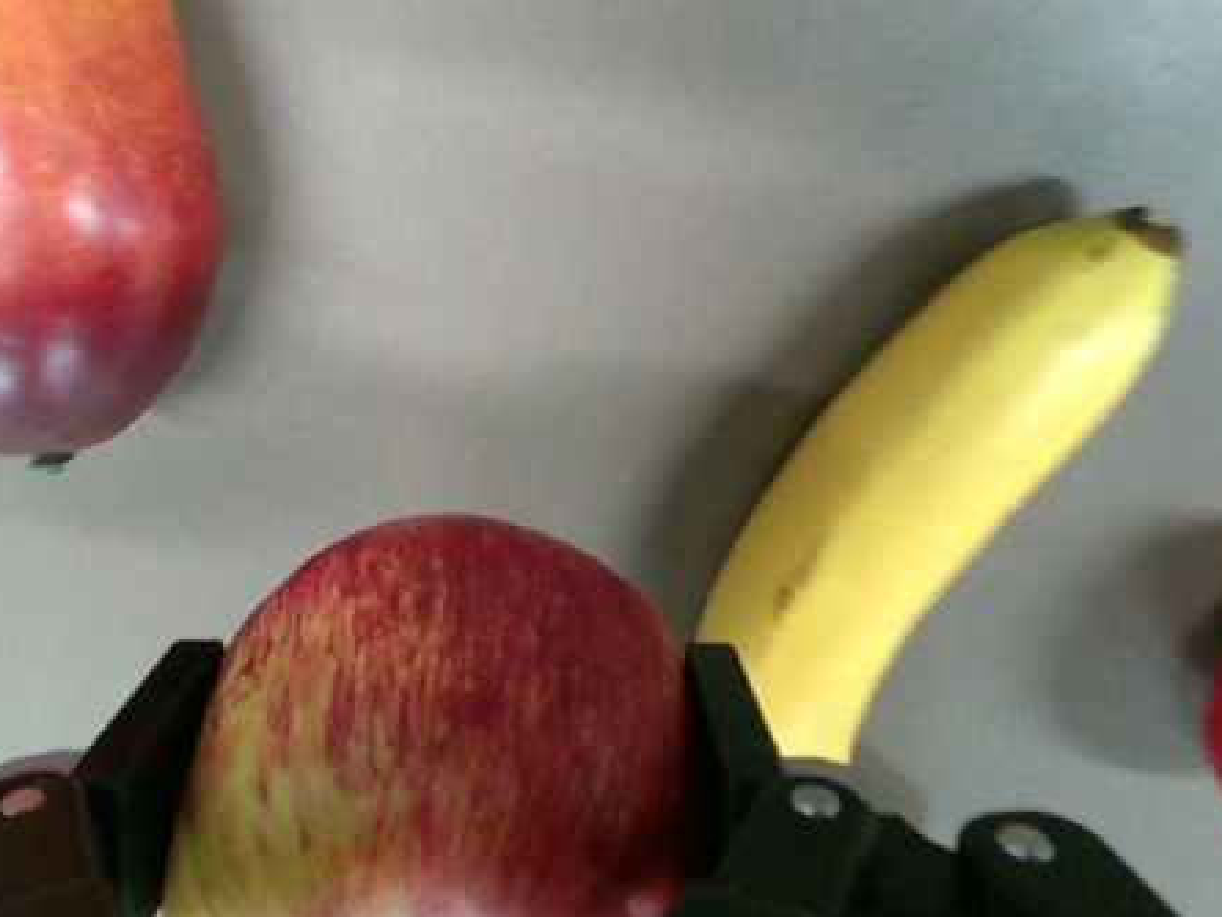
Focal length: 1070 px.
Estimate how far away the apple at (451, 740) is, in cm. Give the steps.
True size ≈ 5.9 cm
Edge pixels: (199, 740), (686, 740)
Size in pixels = 686 - 199 = 487 px
Depth = focal length * true size / size in pixels = 1070 * 5.9 / 487 = 13.0 cm
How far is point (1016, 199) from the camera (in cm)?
22.9
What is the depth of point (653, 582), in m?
0.265
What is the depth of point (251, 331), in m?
0.241
